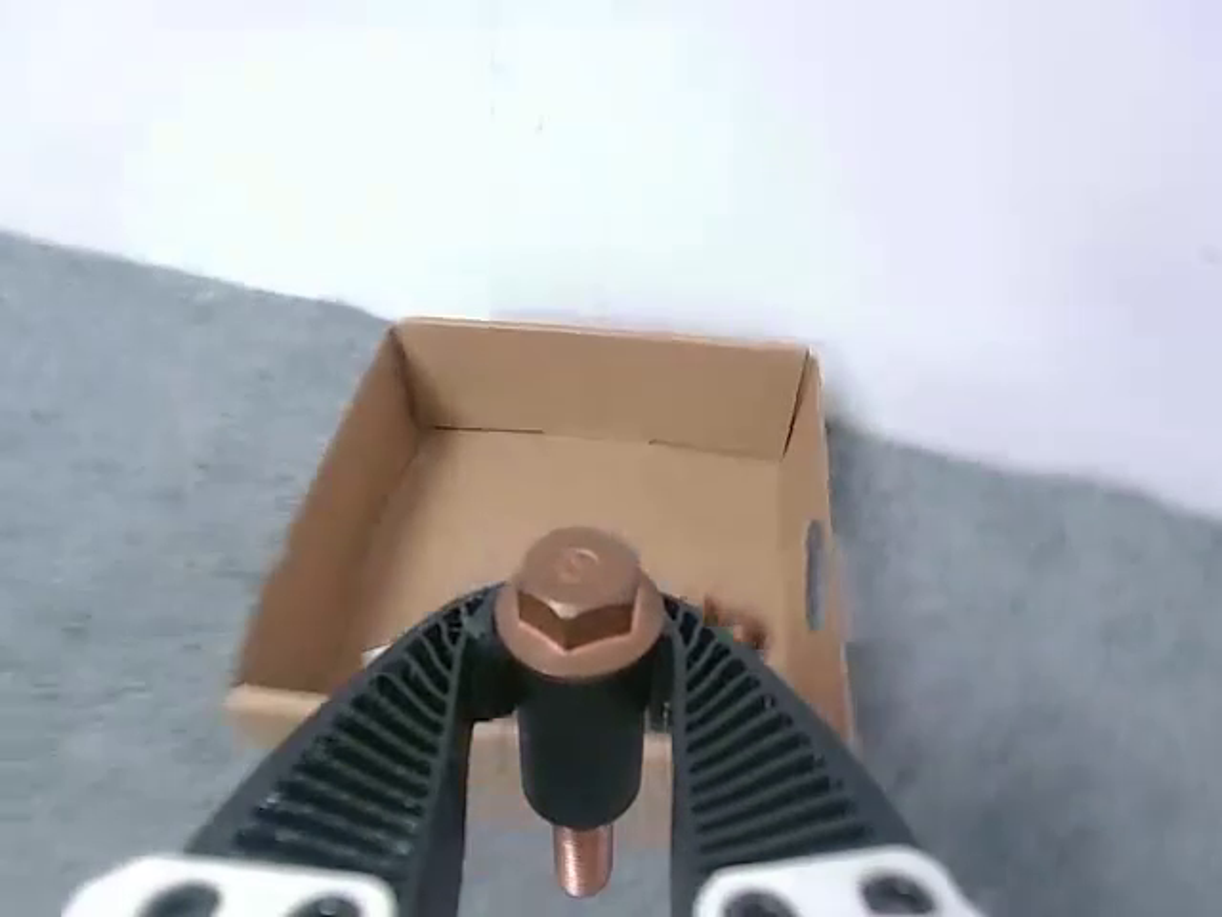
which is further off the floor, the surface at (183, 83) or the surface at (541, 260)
the surface at (183, 83)
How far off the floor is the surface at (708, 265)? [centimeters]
approx. 7.8 centimetres
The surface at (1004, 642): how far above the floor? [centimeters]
approx. 0.0 centimetres
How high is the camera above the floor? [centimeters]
approx. 31.1 centimetres
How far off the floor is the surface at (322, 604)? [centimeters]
approx. 2.1 centimetres
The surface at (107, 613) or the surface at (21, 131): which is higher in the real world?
the surface at (21, 131)
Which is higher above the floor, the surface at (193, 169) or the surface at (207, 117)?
the surface at (207, 117)
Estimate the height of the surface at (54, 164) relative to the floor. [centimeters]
approx. 5.2 centimetres
